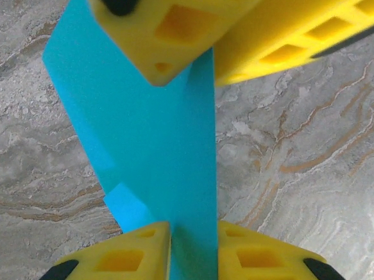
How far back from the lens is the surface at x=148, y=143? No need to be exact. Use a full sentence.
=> The surface at x=148, y=143 appears at a camera distance of 11 centimetres.
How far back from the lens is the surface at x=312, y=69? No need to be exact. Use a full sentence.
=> The surface at x=312, y=69 appears at a camera distance of 13 centimetres.
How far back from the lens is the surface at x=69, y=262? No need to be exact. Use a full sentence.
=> The surface at x=69, y=262 appears at a camera distance of 6 centimetres.
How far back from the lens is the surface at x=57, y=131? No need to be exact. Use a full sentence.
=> The surface at x=57, y=131 appears at a camera distance of 14 centimetres.
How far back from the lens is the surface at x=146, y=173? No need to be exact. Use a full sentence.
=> The surface at x=146, y=173 appears at a camera distance of 11 centimetres.
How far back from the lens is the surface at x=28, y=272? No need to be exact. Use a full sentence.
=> The surface at x=28, y=272 appears at a camera distance of 12 centimetres.
